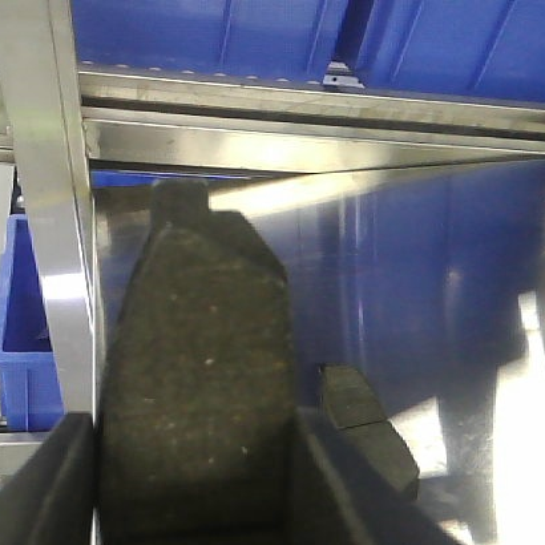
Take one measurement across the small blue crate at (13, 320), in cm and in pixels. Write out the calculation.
True span: about 26.4 cm
Endpoints: (1, 256), (35, 430)
Apparent span = sqrt((35 - 1)^2 + (430 - 256)^2) = 177 px
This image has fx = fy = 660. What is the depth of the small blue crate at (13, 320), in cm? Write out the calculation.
Depth = focal length * true span / apparent span = 660 * 26.4 / 177 = 98.4 cm
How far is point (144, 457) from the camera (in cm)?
10.6
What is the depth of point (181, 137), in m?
0.617
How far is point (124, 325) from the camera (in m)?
0.110
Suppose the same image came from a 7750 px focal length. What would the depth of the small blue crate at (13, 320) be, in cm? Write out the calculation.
Depth = focal length * true span / apparent span = 7750 * 26.4 / 177 = 1155.9 cm
